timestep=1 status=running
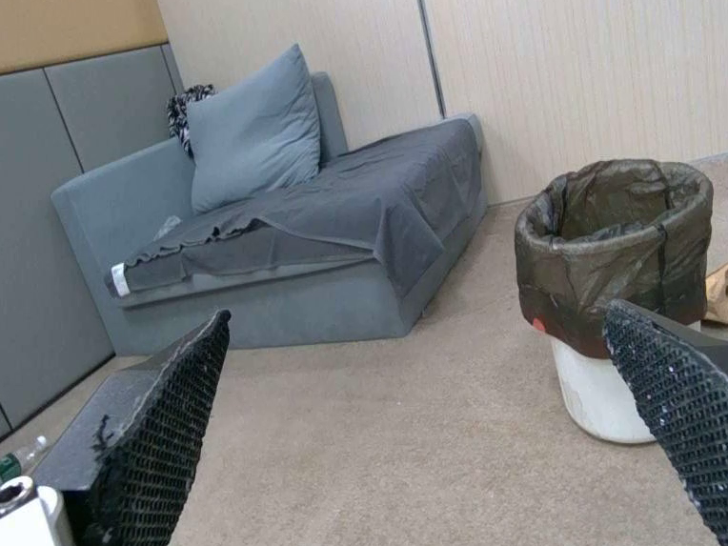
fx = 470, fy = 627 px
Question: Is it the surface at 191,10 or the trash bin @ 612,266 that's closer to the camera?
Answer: The trash bin @ 612,266

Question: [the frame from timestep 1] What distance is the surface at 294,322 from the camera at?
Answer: About 1.31 meters

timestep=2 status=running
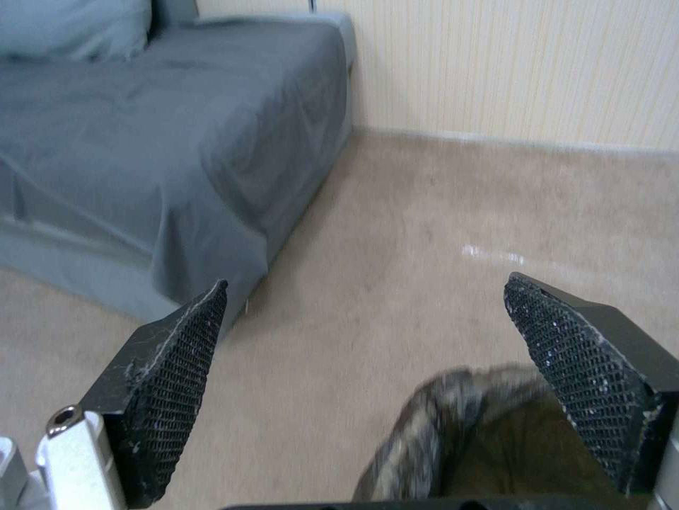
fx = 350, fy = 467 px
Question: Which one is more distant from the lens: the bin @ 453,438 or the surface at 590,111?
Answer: The surface at 590,111

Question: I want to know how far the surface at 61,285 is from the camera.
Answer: About 0.81 meters

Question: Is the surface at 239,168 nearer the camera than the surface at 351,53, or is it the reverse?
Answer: The surface at 239,168

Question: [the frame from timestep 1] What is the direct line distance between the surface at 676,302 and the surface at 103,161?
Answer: About 1.96 meters

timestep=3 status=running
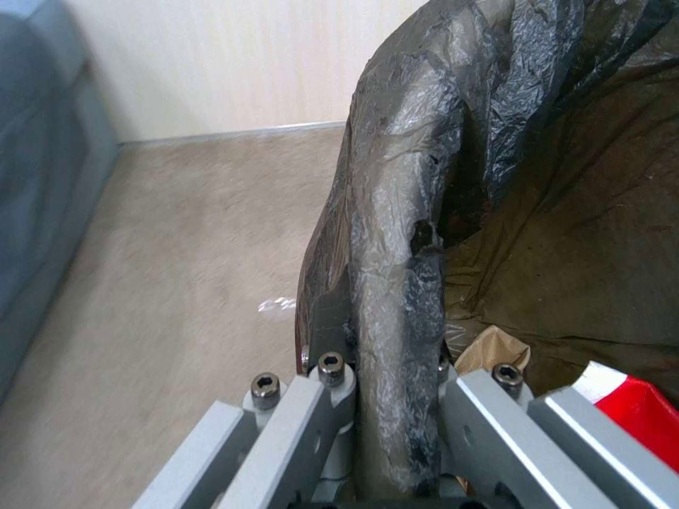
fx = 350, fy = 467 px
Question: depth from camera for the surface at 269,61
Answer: About 0.81 meters

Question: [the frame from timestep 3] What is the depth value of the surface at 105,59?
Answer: About 0.78 meters

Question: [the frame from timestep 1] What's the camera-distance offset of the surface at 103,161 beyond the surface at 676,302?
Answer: About 1.29 meters

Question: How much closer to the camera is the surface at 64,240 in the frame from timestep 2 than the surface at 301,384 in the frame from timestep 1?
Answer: 0.52 meters

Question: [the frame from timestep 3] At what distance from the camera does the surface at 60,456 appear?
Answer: About 0.53 meters

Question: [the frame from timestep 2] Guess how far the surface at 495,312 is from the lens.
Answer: About 0.66 meters

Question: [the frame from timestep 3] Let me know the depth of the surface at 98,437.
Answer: About 0.55 meters

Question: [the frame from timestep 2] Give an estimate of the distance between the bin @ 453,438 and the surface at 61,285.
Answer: About 0.92 meters

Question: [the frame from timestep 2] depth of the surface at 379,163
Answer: About 1.02 meters

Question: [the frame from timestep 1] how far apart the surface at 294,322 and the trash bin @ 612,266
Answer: About 0.90 meters

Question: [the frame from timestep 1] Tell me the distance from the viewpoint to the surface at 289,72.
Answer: About 1.69 meters

